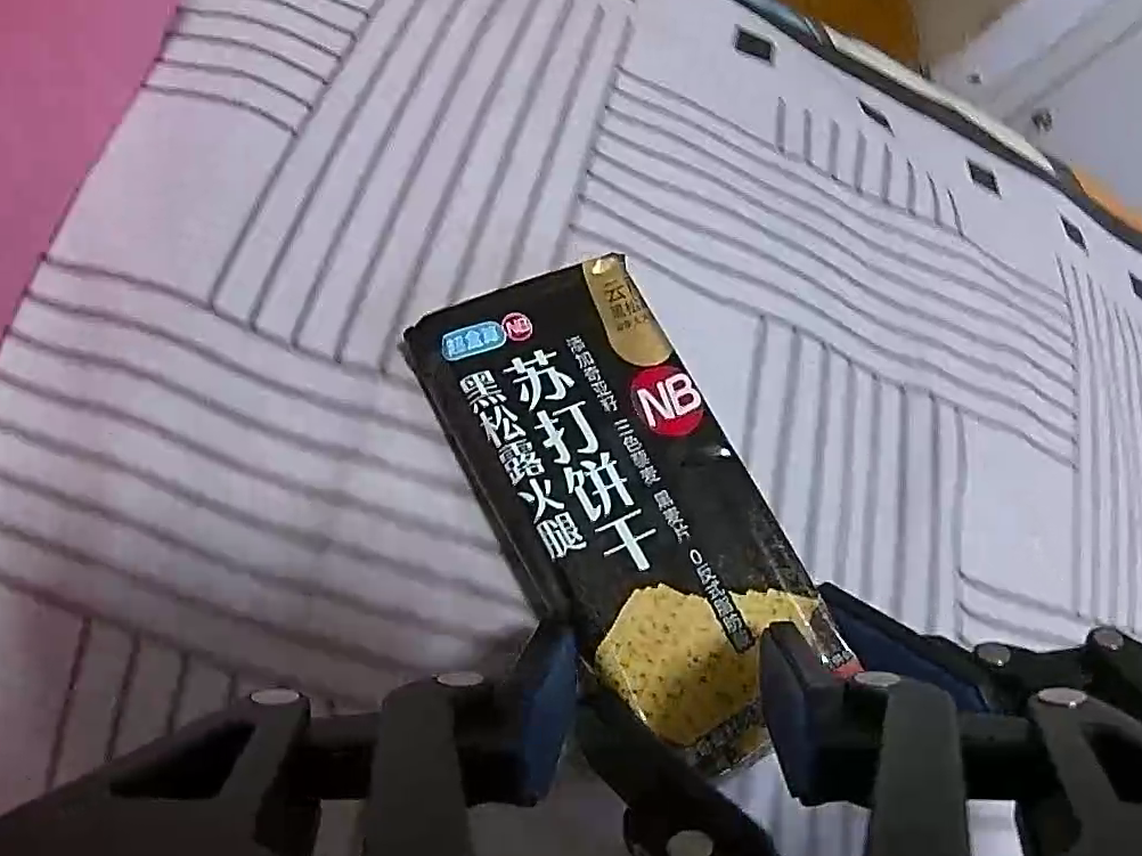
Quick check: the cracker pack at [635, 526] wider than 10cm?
no
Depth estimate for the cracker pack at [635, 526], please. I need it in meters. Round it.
0.17
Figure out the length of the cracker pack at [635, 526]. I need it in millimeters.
114
